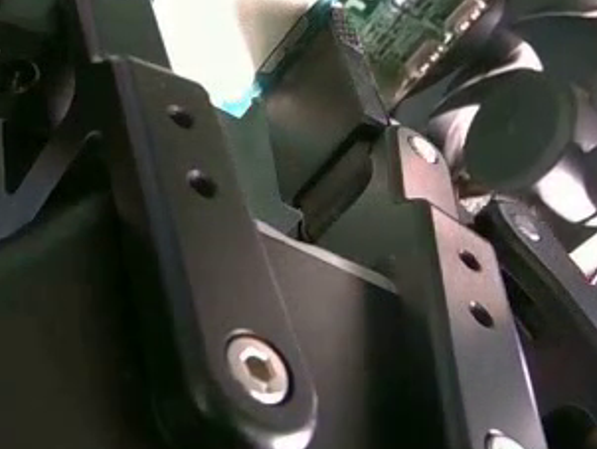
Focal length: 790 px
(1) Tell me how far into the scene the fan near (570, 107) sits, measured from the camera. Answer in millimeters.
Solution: 216 mm.
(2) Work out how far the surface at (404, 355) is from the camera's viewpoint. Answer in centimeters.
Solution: Roughly 9.5 cm from the viewpoint.
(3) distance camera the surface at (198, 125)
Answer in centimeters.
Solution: Maybe 9.1 cm.
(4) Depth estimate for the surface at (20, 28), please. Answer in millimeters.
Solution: I'd estimate 100 mm.
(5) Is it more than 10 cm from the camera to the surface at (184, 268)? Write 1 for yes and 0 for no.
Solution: 0
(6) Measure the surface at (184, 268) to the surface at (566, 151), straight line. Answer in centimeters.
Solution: Looks like 16.5 cm.
